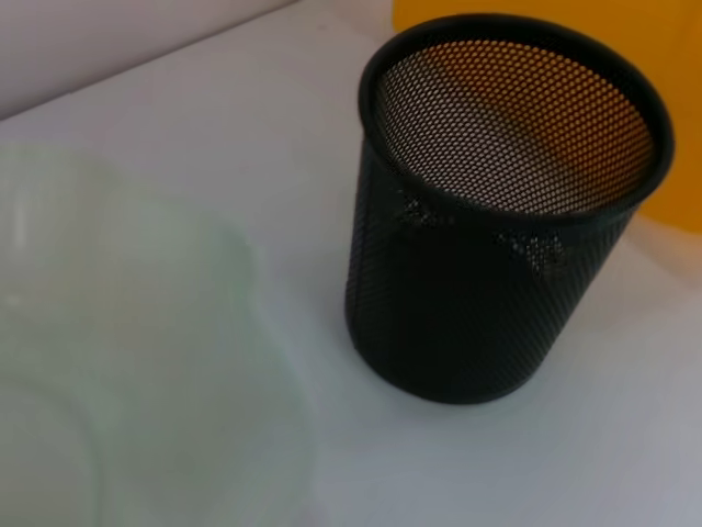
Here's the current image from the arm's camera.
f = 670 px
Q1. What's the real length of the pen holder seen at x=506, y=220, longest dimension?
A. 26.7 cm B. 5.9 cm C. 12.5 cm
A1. C

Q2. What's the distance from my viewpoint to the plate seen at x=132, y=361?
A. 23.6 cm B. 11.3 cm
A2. A

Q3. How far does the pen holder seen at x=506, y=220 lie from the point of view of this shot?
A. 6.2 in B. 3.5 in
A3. A

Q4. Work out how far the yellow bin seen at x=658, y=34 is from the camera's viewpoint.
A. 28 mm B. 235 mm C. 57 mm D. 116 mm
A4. B

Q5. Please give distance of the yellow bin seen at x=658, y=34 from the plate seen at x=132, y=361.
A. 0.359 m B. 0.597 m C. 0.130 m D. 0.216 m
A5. D

